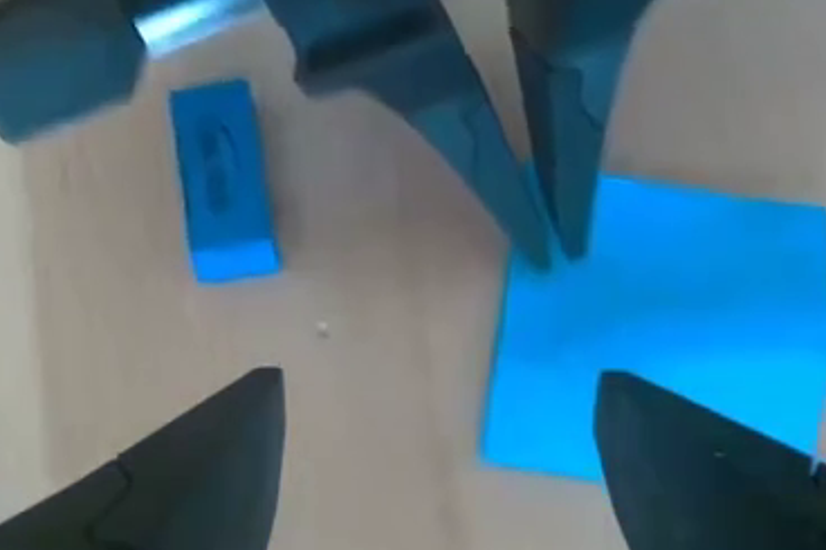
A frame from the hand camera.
Q: To center the small blue eraser at (x=221, y=176) on the gripper's axis, what sideways and vertical motion is required?
A: 0.051 m to the left and 0.018 m up.
Q: Compute the depth of the small blue eraser at (x=221, y=176) in camera coordinates.
A: About 0.177 m from the camera.
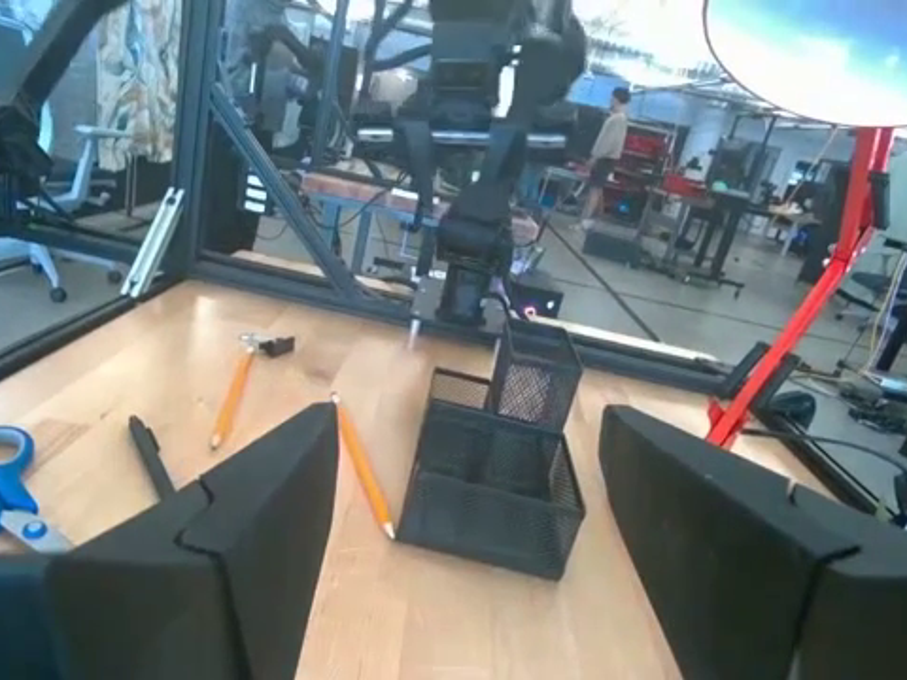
Q: To center the organizer at (x=507, y=471) on the gripper's axis, what sideways and vertical motion is required?
A: 0.074 m to the right and 0.214 m down.
Q: Compute the depth of the organizer at (x=507, y=471) in camera coordinates.
A: About 0.484 m from the camera.
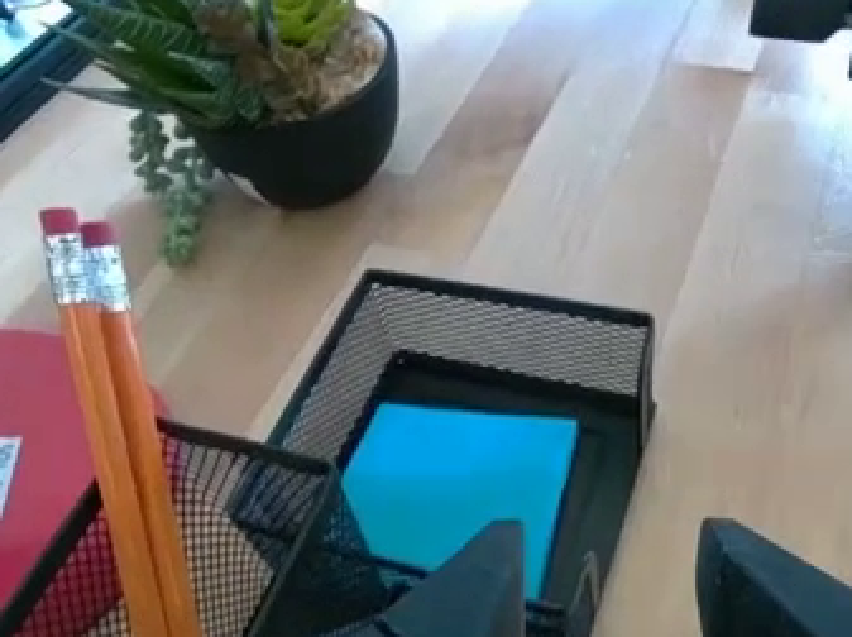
Q: To center the plant at (x=221, y=21) on the gripper's axis, what sideways and vertical motion is required?
A: 0.123 m to the left and 0.093 m up.
Q: Compute the depth of the pencils at (x=117, y=453) in camera coordinates.
A: About 0.180 m from the camera.
